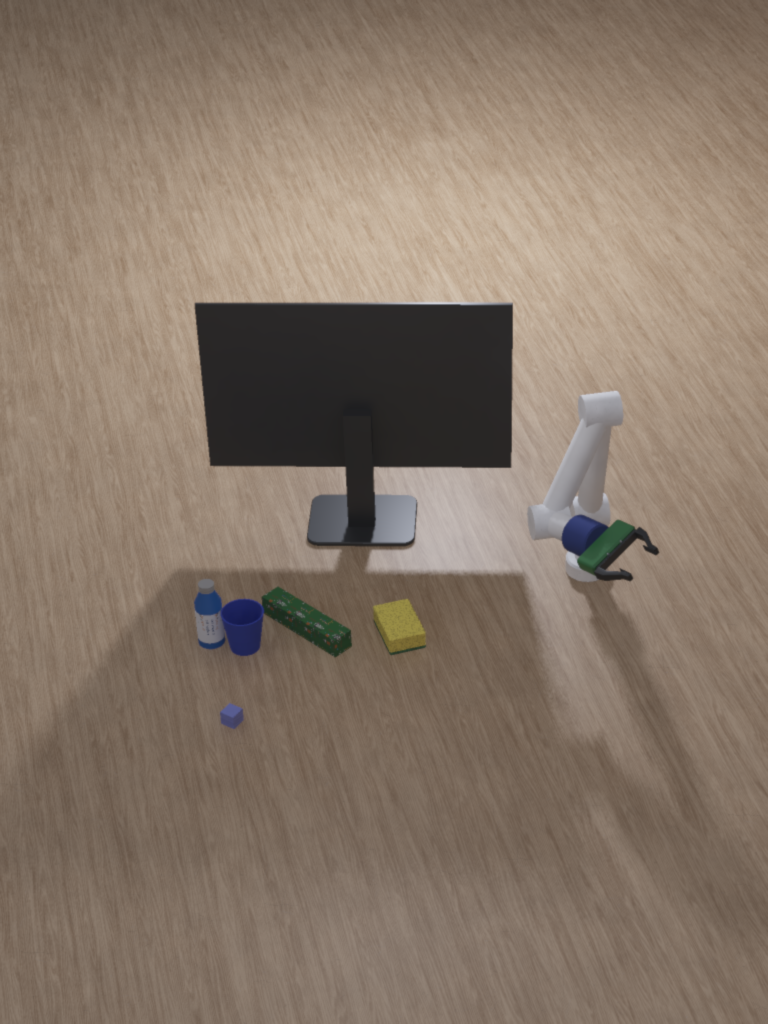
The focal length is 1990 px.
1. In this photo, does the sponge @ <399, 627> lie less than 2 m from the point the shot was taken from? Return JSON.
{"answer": false}
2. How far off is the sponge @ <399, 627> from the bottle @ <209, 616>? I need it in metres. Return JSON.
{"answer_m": 0.36}
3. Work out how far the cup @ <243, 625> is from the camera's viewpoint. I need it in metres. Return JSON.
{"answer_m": 3.70}
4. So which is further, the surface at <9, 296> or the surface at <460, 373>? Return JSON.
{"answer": "surface at <9, 296>"}
